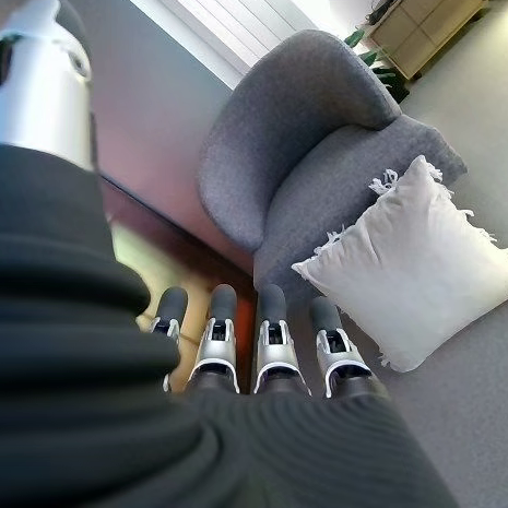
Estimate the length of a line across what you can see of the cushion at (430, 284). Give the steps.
Actual size: about 34.4 cm
Opposite edges: (363, 214), (467, 324)
Size in the image = sqrt((467 - 363)^2 + (324 - 214)^2) = 151 px
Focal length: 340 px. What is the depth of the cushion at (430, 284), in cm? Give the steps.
Distance from the camera = focal length * actual size / size in the image = 340 * 34.4 / 151 = 77.5 cm
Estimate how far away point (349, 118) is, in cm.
117.5
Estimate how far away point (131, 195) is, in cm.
185.2
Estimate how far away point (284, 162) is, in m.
1.443
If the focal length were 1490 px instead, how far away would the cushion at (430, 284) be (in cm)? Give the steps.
Distance from the camera = focal length * actual size / size in the image = 1490 * 34.4 / 151 = 339.4 cm
